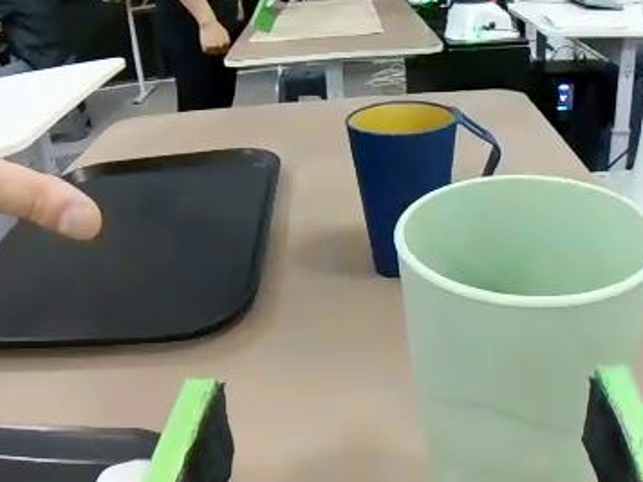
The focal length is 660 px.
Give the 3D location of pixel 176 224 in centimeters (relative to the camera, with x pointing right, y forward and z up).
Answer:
(-13.5, 59.8, 1.4)

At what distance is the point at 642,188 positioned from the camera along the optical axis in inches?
30.51

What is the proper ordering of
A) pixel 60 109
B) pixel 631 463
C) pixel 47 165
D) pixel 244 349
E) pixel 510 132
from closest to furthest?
pixel 631 463
pixel 244 349
pixel 510 132
pixel 60 109
pixel 47 165

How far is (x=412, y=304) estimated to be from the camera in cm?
20.1

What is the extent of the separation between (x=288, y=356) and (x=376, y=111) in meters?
0.193

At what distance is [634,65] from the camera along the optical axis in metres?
1.827

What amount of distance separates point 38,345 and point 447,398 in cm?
34.3

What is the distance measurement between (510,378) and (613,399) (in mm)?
69

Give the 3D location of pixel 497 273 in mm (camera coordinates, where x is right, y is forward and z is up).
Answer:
(69, 252, -13)

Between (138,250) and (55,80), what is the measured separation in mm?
920

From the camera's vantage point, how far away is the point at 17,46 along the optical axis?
3.374 meters

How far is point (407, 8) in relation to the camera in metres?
2.225

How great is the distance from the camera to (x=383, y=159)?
16.90 inches

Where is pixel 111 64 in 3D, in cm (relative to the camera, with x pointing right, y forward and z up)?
(-48.4, 139.7, 39.2)

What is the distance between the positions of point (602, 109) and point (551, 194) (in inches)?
95.06

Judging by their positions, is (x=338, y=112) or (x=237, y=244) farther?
(x=338, y=112)

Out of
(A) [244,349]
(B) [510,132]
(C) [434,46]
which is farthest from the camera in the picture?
(C) [434,46]

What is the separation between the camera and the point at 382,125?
0.483 m

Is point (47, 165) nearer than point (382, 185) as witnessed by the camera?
No

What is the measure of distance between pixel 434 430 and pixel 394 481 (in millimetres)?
110

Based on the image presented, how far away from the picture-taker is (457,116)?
44.4 centimetres

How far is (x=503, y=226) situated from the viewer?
245 mm
